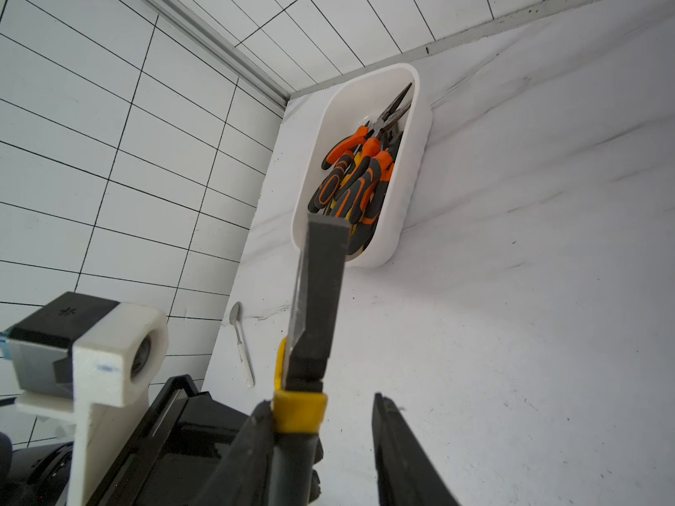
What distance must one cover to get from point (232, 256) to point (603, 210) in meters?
0.657

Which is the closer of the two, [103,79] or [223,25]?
[103,79]

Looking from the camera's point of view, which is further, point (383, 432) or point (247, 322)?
point (247, 322)

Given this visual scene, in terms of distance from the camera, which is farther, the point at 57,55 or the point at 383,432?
the point at 57,55

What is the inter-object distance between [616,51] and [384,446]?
374 millimetres

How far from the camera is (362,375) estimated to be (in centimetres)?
36.1

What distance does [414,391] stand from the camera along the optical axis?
1.029 feet

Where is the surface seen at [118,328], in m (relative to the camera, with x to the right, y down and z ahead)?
(-0.078, 0.025, 0.097)

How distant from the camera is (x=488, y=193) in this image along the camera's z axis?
0.311 m

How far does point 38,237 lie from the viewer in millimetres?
442

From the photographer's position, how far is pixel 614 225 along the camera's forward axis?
24.1 cm

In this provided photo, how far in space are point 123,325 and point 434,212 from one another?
0.323 metres

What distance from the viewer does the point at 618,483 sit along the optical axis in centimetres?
20.8

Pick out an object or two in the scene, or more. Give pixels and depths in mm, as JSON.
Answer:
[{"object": "spoon", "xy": [240, 346], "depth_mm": 541}, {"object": "white storage box", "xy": [413, 175], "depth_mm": 359}]

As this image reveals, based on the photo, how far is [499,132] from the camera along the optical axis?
0.319m

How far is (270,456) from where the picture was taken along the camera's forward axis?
0.084 m

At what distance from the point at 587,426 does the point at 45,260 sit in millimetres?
726

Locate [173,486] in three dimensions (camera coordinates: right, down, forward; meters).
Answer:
(-0.060, 0.079, 0.100)
